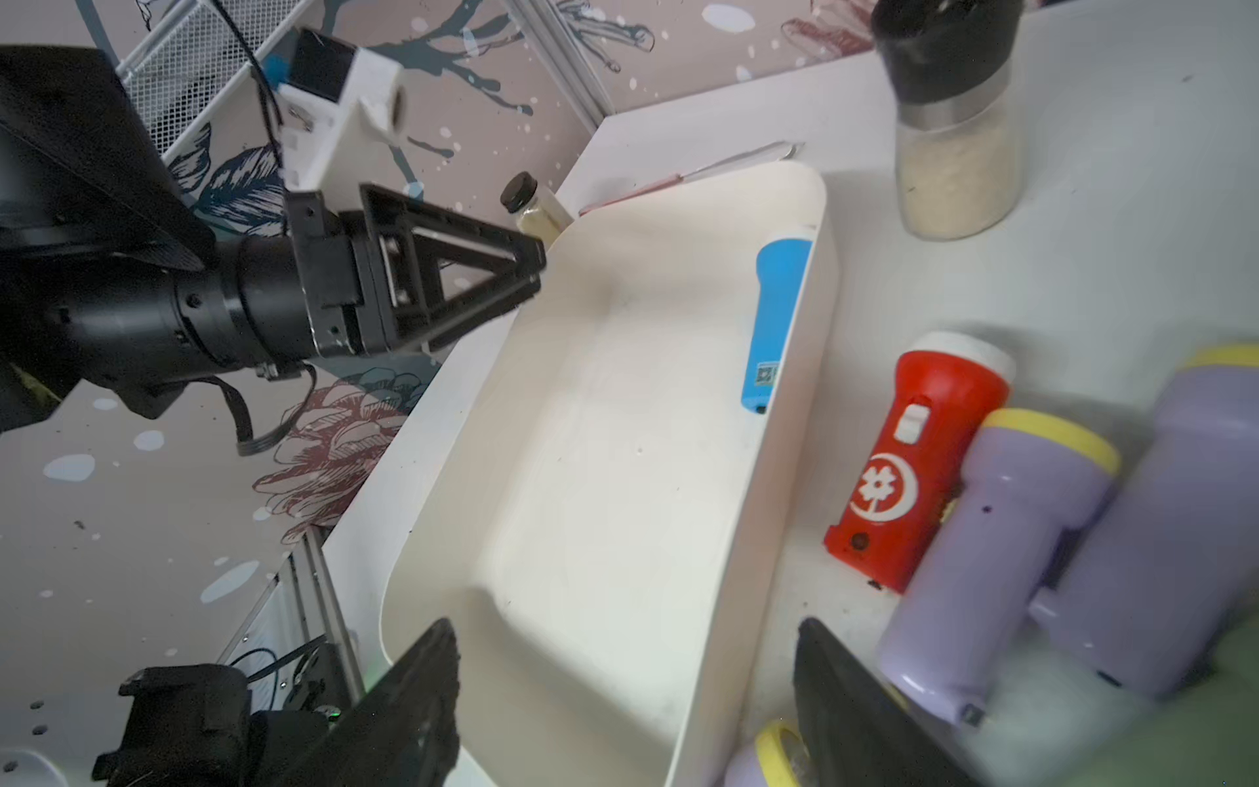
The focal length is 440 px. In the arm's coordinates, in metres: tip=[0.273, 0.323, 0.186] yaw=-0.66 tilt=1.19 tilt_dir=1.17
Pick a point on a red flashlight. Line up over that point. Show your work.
Red flashlight: pixel (913, 464)
Going straight down, the gripper lands at: (822, 702)
Offset right in the image ≈ 0.070 m
Offset up in the image ≈ 0.082 m
Image right, in the arm's axes = (cos(yaw), sin(yaw)) = (cos(-0.66), sin(-0.66)) = (0.790, -0.613)
Image up, in the arm's axes = (-sin(yaw), cos(yaw)) = (0.613, 0.790)
Move = offset right * image right + offset up * image up = 0.070 * (0.790, -0.613) + 0.082 * (0.613, 0.790) = (0.106, 0.022) m
Goal = tip + move = (0.273, 0.323) + (0.106, 0.022) = (0.379, 0.345) m
Length of the move = sqrt(0.106^2 + 0.022^2) = 0.108 m
Lined up before the move (within 0.02 m)? 0.108 >= 0.02, so no
